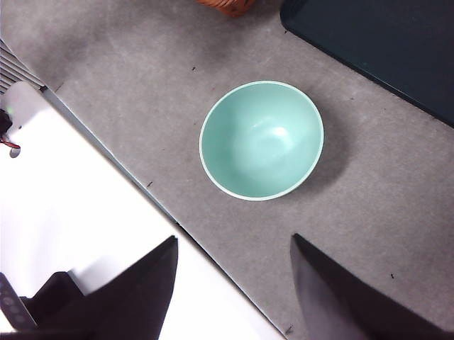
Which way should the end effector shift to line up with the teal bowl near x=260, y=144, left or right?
Right.

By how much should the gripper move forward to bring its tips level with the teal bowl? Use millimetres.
243 millimeters.

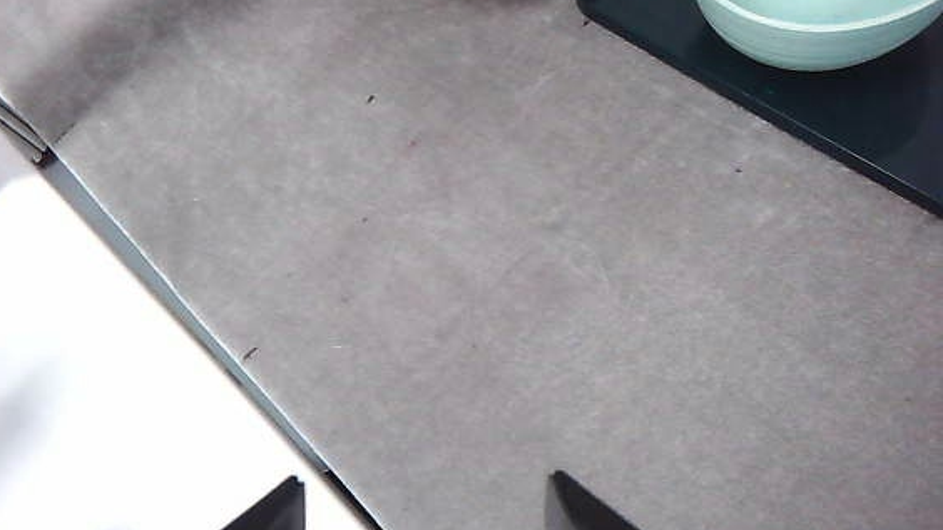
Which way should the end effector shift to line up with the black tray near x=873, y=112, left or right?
Right.

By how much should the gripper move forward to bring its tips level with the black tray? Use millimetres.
239 millimeters.

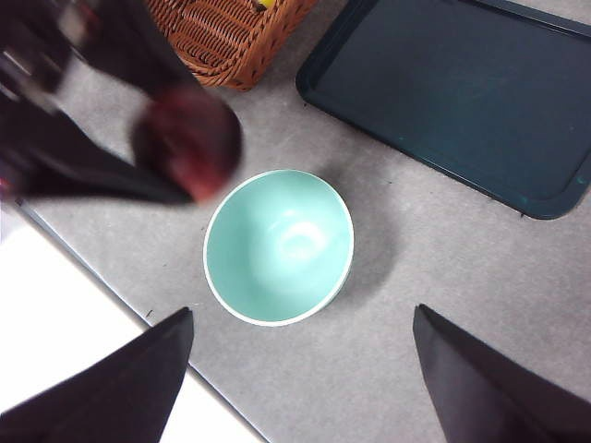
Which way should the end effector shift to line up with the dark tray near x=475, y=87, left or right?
Right.

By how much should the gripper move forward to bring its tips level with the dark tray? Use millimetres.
270 millimeters.

